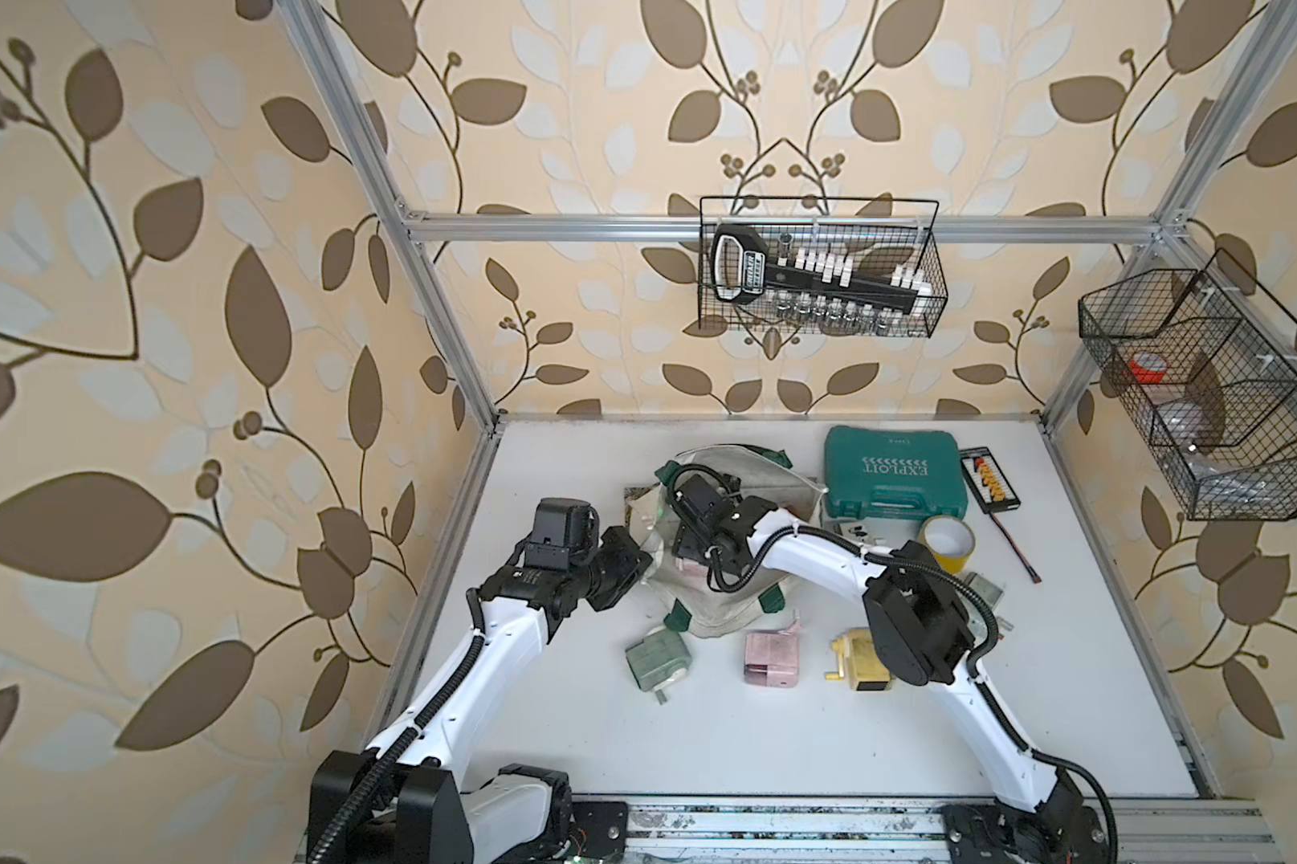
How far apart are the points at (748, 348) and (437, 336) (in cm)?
57.0
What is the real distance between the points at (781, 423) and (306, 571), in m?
0.833
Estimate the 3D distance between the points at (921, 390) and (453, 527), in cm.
95.1
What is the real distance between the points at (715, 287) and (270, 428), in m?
0.605
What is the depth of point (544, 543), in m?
0.644
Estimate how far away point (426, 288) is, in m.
1.000
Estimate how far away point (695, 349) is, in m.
1.124
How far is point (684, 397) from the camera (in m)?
1.216
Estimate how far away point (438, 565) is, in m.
1.064
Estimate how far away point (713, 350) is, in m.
1.126
